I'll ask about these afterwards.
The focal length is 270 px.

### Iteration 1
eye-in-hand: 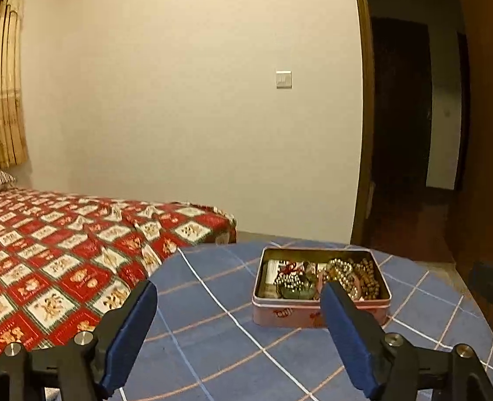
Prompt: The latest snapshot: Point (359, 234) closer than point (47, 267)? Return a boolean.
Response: false


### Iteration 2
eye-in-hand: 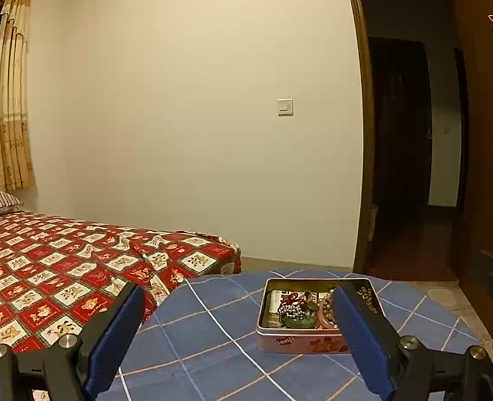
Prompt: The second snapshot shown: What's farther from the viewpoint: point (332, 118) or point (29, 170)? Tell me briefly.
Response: Point (29, 170).

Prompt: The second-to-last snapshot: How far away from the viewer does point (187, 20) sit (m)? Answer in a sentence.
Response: The camera is 1.40 meters from point (187, 20).

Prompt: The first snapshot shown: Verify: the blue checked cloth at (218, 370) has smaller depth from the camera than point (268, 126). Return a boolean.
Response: true

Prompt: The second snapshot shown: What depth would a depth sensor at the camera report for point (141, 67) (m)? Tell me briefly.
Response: Maybe 1.65 meters.

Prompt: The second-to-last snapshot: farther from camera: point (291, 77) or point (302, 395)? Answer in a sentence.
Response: The more distant is point (291, 77).

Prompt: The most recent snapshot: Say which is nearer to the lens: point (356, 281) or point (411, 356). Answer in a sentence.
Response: Point (411, 356) is closer.

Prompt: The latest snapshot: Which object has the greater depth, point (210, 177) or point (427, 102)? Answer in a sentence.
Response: Point (427, 102) is the farther one.

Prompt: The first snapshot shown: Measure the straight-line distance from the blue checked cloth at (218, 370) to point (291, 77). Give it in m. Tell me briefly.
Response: ~1.43 meters

